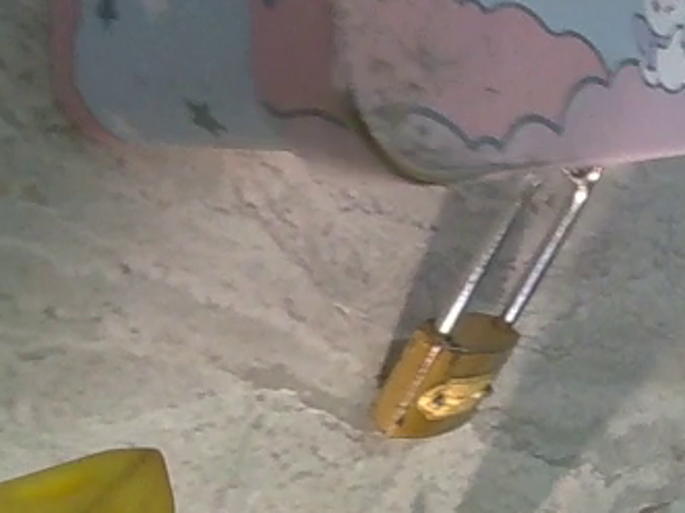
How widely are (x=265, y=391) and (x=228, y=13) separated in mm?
95

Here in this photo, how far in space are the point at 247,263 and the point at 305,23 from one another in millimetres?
87

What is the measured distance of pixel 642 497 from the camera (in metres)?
0.276

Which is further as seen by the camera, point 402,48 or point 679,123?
point 679,123

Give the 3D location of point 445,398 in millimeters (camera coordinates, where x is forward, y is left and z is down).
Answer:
(177, -22, 30)

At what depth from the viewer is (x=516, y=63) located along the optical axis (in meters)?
0.092

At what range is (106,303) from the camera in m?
0.144

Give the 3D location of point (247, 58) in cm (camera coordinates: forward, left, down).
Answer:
(8.7, 1.0, -2.1)

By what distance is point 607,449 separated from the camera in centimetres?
25.7

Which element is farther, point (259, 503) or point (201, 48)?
point (259, 503)

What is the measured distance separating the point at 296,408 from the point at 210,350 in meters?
0.026

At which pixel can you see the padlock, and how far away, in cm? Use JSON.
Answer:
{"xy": [441, 379], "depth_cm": 17.3}

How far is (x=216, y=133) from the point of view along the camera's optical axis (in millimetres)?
105

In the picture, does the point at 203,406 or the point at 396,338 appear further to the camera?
the point at 396,338

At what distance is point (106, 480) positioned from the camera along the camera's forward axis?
0.279 ft

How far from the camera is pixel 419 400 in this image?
0.175 m

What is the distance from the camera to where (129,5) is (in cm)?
10.9
